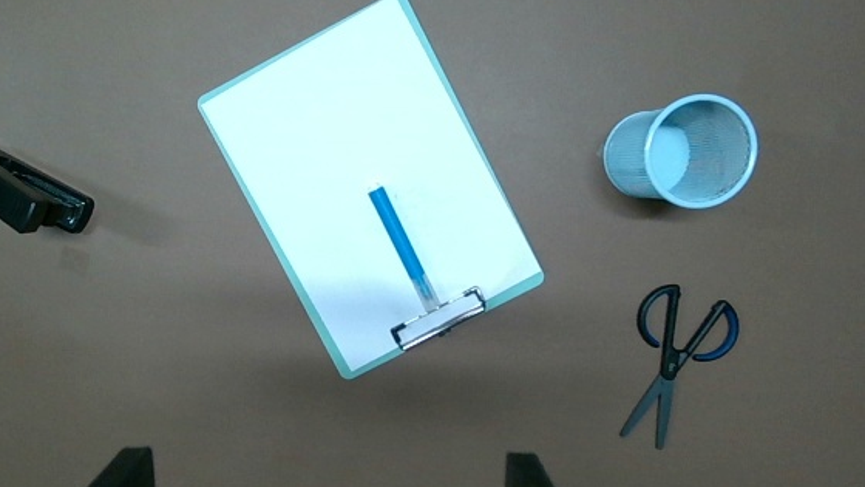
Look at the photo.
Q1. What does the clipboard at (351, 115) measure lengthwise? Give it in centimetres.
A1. 30.8 centimeters.

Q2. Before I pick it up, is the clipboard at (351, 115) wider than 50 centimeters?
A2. Nope.

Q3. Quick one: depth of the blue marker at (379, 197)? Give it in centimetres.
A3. 56.5 centimeters.

